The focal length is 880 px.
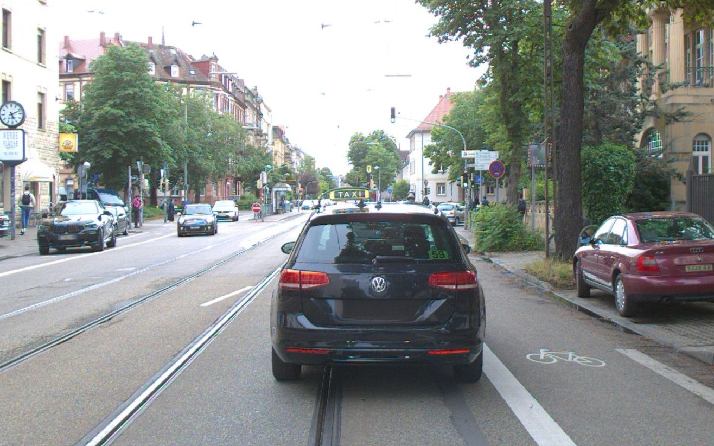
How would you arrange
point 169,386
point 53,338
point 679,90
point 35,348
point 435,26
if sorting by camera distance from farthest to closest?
point 679,90 > point 435,26 > point 53,338 > point 35,348 > point 169,386

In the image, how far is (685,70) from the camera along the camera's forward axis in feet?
125

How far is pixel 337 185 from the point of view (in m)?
7.46

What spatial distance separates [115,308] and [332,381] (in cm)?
680

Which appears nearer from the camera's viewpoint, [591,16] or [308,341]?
[308,341]

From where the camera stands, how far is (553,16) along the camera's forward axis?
2482 cm

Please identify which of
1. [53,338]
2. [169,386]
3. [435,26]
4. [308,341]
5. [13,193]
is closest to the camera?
[308,341]

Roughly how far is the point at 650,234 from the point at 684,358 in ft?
13.0

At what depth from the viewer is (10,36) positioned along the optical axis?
148ft

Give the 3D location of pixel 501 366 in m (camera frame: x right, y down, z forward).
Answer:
(1.34, 1.27, 8.16)

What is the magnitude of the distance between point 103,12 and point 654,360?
623 inches

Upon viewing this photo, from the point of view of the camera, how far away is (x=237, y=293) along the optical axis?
1433cm

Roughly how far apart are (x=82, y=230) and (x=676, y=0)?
18949 mm

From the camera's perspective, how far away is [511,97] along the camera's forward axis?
2591cm

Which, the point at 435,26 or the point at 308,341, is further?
the point at 435,26

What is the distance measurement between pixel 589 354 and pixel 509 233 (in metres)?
19.1

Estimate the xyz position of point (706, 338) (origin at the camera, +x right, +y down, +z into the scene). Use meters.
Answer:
(4.11, 1.29, 10.25)

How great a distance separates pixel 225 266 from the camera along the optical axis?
20.4m

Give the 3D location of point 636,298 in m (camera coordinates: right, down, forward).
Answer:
(3.95, 1.02, 12.31)

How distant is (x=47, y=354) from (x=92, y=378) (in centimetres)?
148

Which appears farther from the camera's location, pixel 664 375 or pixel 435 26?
pixel 435 26

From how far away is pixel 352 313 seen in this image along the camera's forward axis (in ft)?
21.1

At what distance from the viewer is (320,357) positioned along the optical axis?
6.41 meters
